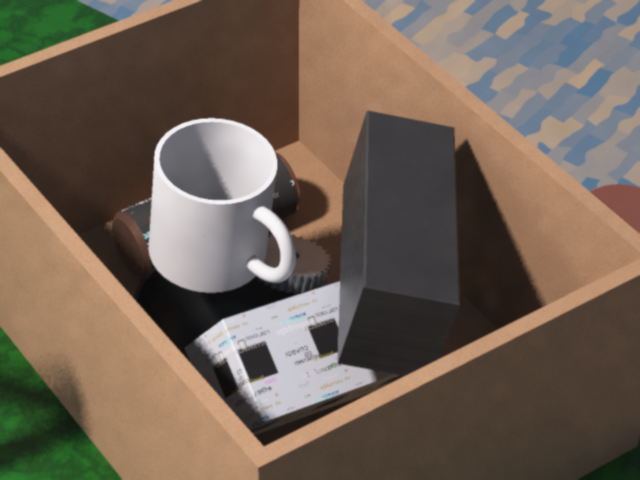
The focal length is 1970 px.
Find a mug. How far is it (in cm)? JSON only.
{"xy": [213, 228], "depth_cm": 128.5}
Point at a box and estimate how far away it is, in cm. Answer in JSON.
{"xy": [282, 361], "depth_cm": 124.7}
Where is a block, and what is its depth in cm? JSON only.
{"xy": [398, 246], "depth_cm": 121.7}
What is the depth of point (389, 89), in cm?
139.4
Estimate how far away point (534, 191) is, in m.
1.284
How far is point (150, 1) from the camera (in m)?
2.770
